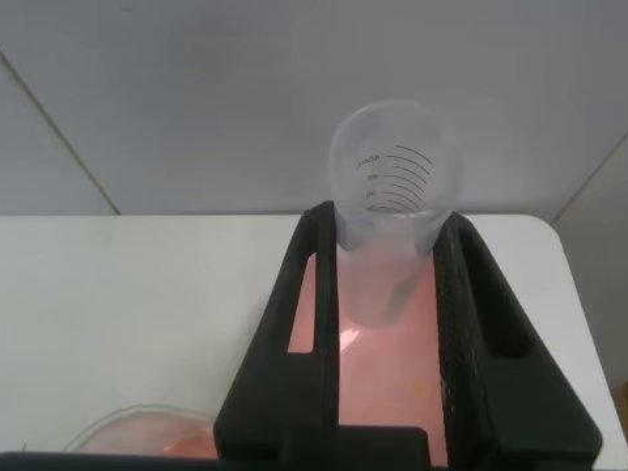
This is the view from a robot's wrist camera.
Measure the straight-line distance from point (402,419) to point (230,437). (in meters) Best guess: 0.242 meters.
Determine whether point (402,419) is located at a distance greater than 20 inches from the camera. No
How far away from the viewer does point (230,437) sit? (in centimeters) Looks like 6.6 centimeters.
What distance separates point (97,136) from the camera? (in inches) It's about 11.8 inches away.
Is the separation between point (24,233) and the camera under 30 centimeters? No
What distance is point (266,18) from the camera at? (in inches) Looks like 8.8 inches.
